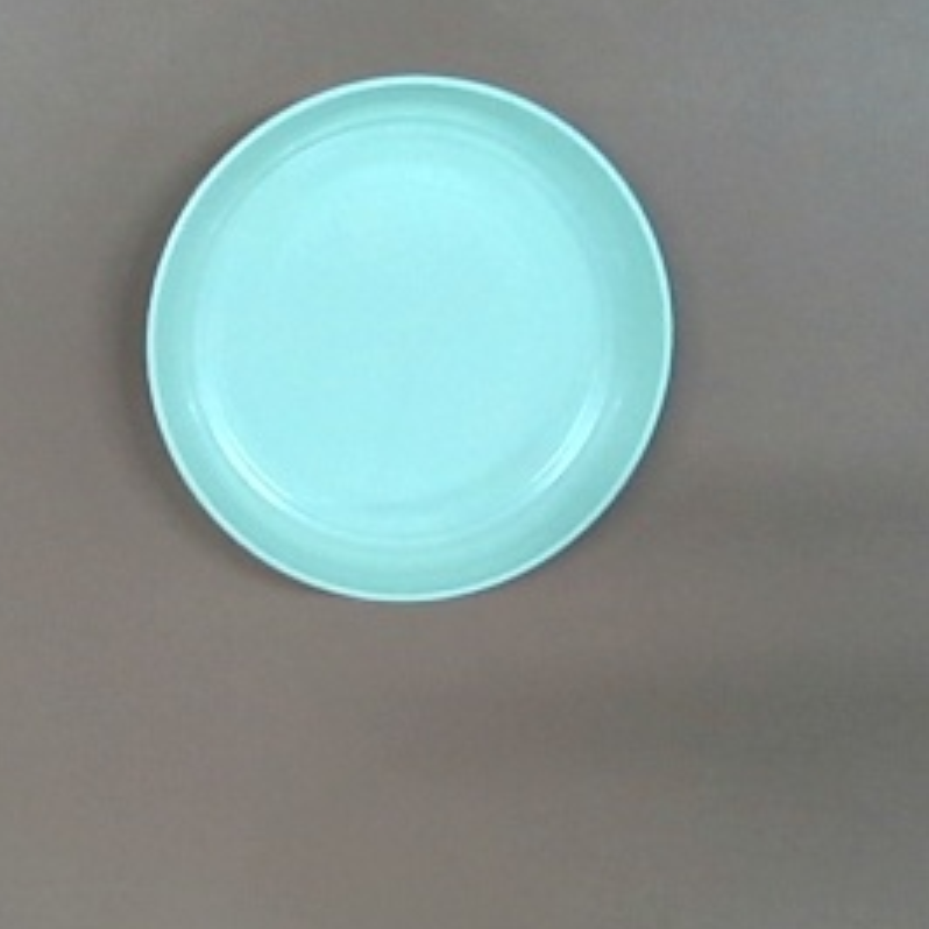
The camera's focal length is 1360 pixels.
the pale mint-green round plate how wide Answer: About 19.6 cm
